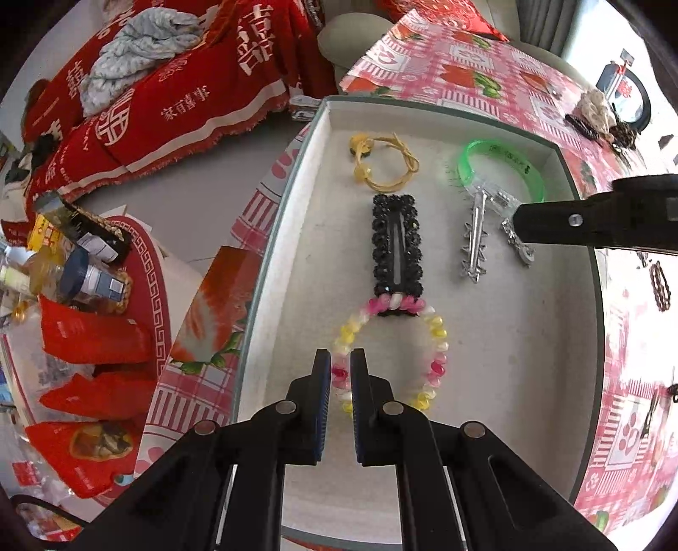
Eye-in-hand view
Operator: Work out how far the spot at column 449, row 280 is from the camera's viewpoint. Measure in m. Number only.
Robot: 0.150
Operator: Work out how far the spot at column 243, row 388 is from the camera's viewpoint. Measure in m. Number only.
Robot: 0.116
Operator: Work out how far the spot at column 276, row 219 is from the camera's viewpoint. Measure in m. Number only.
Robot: 0.138
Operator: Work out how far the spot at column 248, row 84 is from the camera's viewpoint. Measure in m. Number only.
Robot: 0.635
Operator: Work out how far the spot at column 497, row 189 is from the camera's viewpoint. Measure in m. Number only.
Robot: 0.156
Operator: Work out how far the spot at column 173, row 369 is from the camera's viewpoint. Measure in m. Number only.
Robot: 0.126
